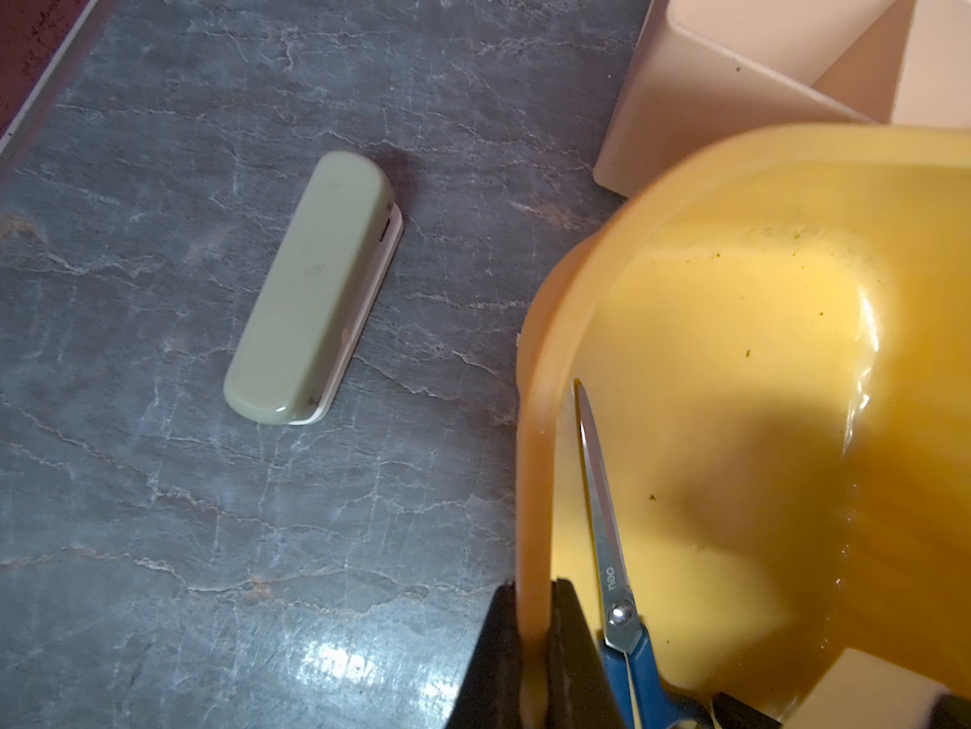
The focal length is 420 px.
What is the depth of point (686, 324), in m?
0.140
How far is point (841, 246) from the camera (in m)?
0.139
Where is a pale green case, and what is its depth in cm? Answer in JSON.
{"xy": [318, 294], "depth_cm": 15.8}
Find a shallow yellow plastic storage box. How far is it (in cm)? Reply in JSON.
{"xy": [840, 322], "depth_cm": 15.0}
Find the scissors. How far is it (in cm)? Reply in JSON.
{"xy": [626, 649], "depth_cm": 15.7}
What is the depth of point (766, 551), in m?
0.169
